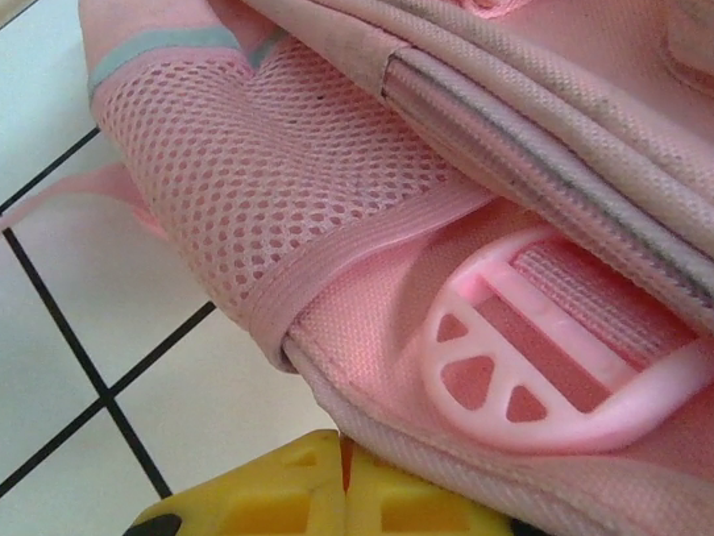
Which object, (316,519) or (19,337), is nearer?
(316,519)

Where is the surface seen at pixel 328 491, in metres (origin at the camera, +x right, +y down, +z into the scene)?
(-0.004, 0.030, 0.070)

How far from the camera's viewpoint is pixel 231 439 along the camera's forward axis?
0.16 meters

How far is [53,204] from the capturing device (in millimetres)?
201

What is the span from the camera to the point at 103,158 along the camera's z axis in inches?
8.10

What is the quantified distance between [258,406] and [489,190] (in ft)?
0.34

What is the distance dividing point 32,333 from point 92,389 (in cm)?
3.5

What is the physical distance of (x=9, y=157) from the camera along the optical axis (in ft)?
0.71

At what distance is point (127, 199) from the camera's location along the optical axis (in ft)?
0.65

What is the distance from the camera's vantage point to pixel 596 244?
7.2 centimetres

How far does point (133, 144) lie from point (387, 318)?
7.3 cm

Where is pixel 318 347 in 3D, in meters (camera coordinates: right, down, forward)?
(-0.006, 0.013, 0.084)

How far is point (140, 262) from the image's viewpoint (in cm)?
18.6

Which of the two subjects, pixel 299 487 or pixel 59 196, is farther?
pixel 59 196

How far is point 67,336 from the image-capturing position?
0.18 metres

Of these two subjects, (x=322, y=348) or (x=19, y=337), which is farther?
(x=19, y=337)

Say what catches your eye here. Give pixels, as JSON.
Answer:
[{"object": "pink plastic buckle", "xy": [559, 349]}, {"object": "mesh side pocket", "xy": [241, 165]}]

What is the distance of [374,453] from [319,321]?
0.02m
